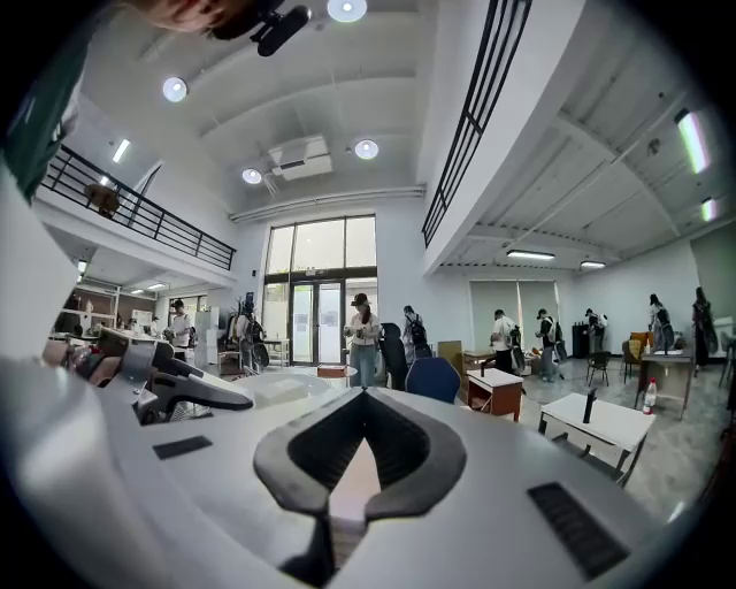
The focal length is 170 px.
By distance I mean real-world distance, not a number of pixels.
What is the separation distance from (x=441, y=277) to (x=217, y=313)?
5.99 meters

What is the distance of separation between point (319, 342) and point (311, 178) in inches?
187.35

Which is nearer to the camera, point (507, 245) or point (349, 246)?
point (507, 245)

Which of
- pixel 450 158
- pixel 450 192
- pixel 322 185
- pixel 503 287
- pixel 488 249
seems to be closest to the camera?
pixel 450 158

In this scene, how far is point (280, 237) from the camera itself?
4.88m

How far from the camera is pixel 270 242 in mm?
4846

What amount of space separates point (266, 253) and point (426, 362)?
5.20 m

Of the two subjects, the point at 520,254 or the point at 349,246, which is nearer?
the point at 520,254

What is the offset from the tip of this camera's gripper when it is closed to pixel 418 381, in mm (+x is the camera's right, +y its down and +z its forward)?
(396, 574, 1152)

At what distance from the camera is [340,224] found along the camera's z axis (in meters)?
4.78

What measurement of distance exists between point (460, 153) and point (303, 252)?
14.301ft

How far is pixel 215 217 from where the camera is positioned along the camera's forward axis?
3.78 meters

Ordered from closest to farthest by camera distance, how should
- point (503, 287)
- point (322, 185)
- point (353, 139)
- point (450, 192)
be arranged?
point (450, 192)
point (353, 139)
point (503, 287)
point (322, 185)

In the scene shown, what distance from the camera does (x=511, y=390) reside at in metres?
1.30

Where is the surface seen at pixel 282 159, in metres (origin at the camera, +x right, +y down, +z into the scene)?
(-1.881, -3.109, 2.954)

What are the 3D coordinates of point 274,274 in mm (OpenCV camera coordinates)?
(-2728, -774, 4662)

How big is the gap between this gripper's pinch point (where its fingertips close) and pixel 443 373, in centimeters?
139.9

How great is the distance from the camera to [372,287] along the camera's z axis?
4448 mm

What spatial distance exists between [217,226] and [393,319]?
5.62 metres

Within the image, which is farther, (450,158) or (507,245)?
(507,245)

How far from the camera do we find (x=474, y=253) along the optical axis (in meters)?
3.19

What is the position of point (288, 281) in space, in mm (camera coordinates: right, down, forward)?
(-2240, -551, 4590)

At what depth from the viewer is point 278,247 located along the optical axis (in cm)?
482.9

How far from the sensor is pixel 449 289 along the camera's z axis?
3.93 meters

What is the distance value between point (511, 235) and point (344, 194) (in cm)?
392.0

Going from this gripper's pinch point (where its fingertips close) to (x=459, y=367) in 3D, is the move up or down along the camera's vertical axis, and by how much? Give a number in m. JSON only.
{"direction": "down", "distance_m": 1.466}

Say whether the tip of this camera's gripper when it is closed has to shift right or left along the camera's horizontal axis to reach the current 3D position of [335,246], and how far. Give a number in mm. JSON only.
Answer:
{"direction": "left", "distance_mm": 915}
